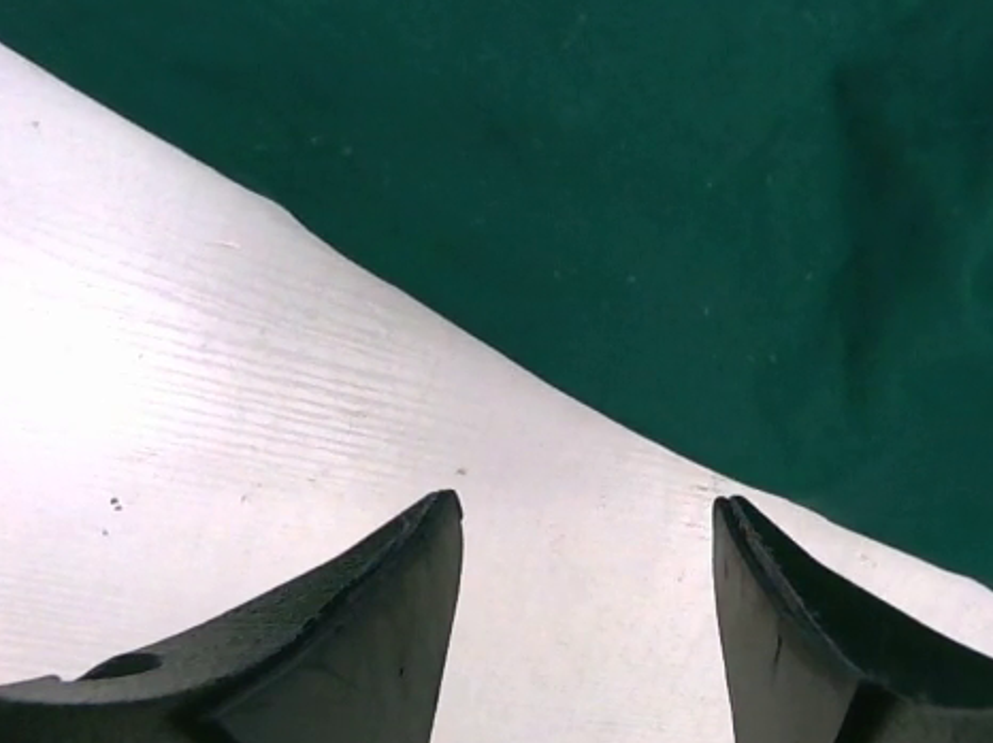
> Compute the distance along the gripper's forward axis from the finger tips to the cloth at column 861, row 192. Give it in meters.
approximately 0.163 m
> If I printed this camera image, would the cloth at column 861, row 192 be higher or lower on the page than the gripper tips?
higher
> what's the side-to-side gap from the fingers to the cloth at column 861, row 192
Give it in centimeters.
right: 8.7 cm
